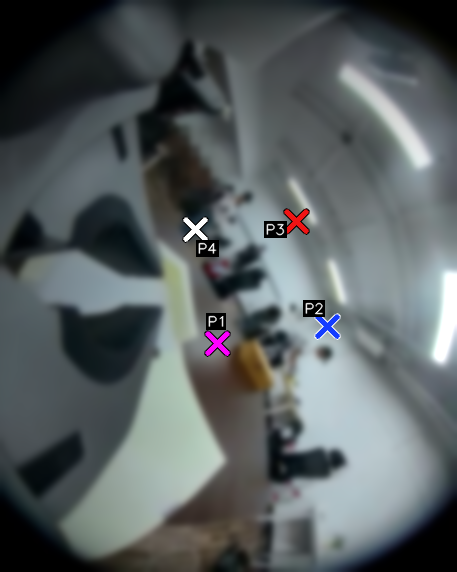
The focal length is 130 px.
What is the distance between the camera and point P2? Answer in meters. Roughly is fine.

4.1

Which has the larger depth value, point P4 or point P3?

point P3

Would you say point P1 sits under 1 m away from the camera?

Yes

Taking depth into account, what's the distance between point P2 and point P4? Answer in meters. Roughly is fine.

5.2

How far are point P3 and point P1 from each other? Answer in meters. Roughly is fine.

4.9

